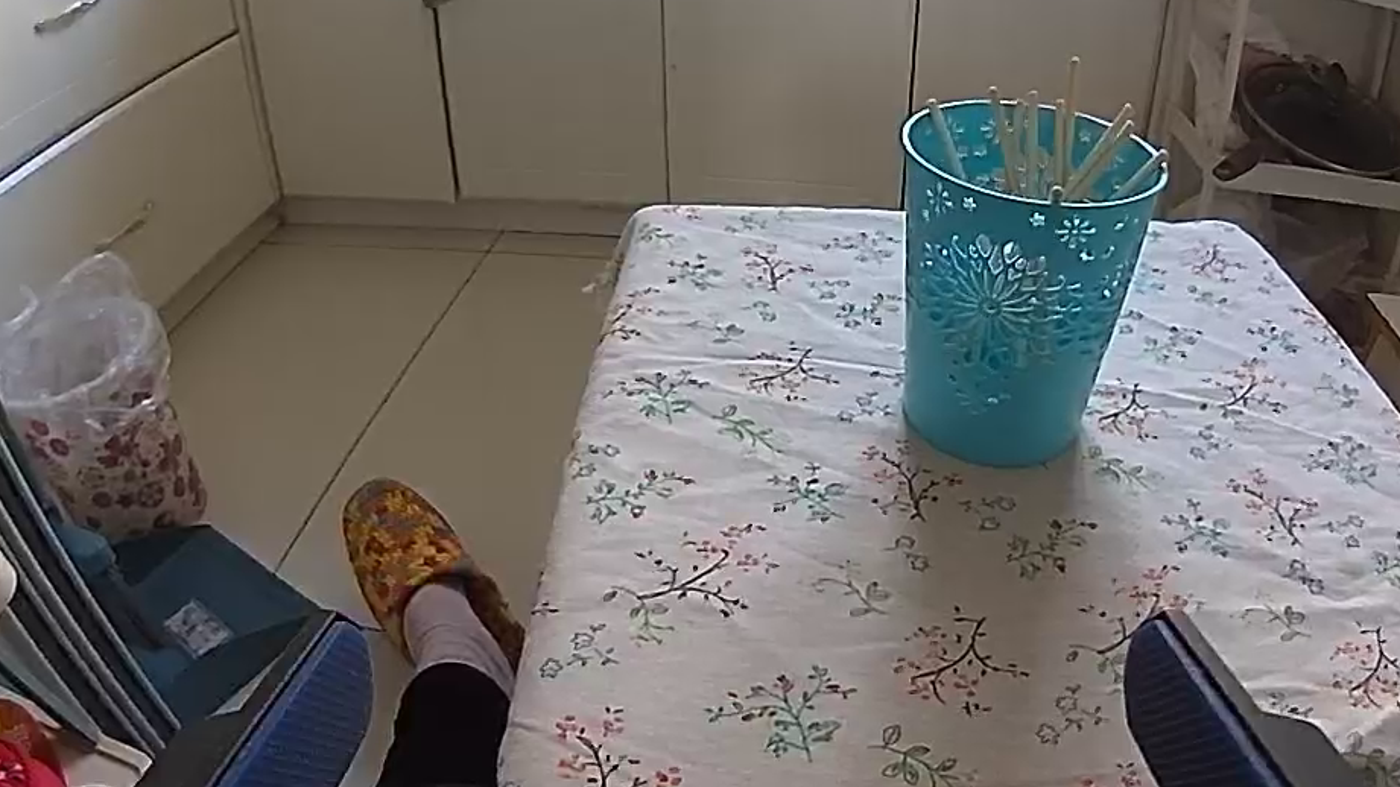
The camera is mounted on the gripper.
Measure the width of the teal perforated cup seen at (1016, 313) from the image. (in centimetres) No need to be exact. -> 11 centimetres
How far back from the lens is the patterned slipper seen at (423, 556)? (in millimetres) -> 837 millimetres
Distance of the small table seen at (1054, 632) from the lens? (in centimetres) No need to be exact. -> 38 centimetres
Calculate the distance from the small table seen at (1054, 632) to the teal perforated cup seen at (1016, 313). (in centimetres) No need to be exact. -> 14 centimetres
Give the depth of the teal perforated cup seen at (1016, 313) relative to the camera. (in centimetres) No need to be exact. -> 41 centimetres
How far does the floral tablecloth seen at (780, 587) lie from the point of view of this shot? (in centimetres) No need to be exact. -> 41 centimetres
